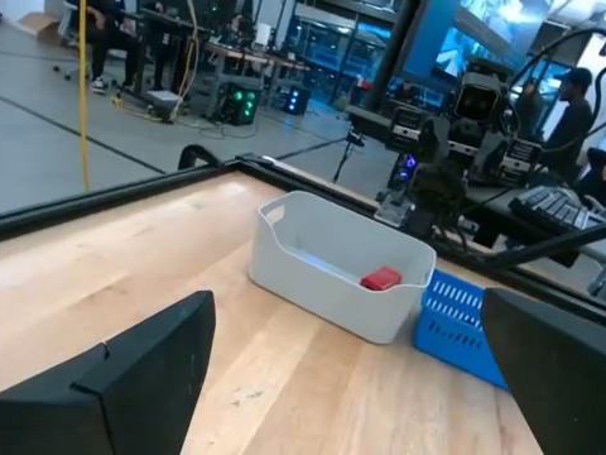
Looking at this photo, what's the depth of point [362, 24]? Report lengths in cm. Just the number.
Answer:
481.1
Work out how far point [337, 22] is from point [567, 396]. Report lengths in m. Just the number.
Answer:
5.407
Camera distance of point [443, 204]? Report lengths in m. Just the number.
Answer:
0.708
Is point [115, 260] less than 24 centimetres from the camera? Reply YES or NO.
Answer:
NO
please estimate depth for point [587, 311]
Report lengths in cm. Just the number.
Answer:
66.1
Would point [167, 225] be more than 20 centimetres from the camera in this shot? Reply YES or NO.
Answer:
YES
